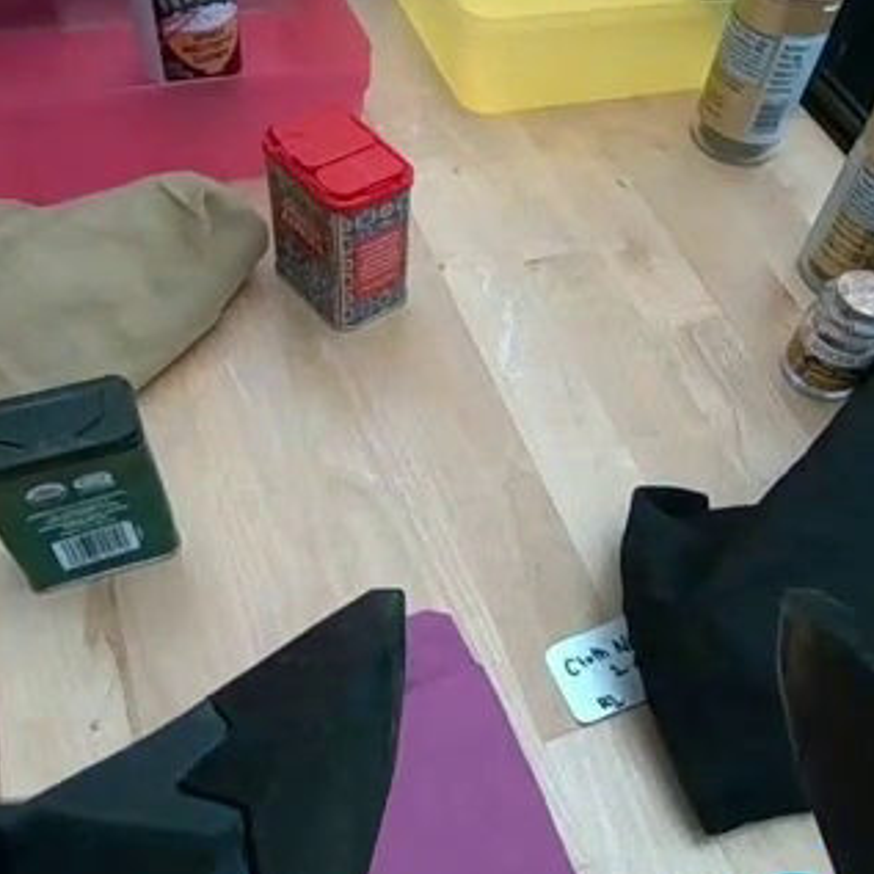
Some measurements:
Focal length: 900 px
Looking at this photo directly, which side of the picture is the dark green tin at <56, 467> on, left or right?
Left.
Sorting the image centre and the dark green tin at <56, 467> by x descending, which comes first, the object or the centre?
The centre.
